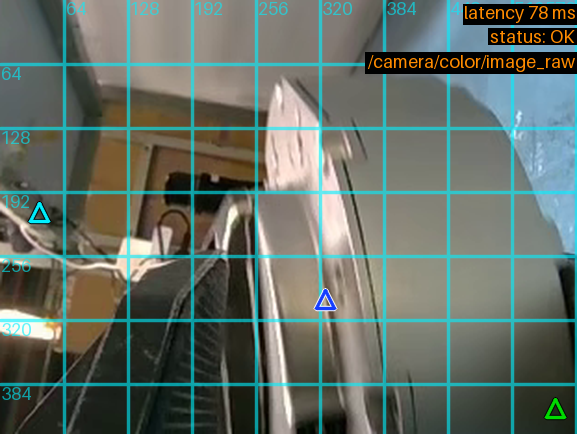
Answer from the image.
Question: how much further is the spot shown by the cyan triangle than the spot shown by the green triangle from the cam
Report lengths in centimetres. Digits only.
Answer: 86.2

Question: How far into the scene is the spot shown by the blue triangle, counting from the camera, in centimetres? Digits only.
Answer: 9.6

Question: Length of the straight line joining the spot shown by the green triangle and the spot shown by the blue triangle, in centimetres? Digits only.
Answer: 3.1

